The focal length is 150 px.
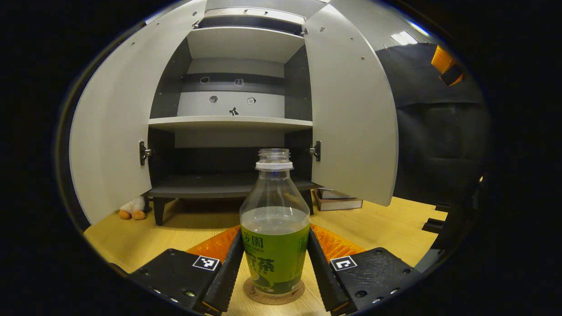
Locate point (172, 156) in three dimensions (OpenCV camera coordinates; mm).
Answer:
(-431, -10, 470)

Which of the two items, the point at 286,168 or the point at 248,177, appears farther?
the point at 248,177

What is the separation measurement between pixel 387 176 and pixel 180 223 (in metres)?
0.589

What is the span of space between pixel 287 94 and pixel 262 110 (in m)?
0.141

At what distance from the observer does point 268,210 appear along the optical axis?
10.5cm

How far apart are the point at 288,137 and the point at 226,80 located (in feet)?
1.387

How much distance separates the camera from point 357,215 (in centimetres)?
43.4

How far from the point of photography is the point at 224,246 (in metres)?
0.092

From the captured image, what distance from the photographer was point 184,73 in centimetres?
42.9

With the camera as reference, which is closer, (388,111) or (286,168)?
(286,168)

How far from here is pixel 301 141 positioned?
504mm

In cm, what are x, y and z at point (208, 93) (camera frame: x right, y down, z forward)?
(-31.7, -32.7, 53.7)

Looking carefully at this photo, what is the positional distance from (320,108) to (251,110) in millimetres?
351

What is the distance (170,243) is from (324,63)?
2.400ft

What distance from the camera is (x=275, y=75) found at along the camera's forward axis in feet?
2.124

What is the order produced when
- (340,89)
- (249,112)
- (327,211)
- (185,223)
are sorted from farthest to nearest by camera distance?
1. (249,112)
2. (327,211)
3. (185,223)
4. (340,89)

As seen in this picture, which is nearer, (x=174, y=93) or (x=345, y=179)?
(x=345, y=179)

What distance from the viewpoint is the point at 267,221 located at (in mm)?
100

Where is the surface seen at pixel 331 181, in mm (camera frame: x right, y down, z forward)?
(129, 68, 356)

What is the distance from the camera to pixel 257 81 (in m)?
0.618

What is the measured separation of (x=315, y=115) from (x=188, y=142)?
1.638 feet

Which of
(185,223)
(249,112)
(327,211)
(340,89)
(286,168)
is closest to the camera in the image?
(286,168)

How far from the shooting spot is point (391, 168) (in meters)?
0.205
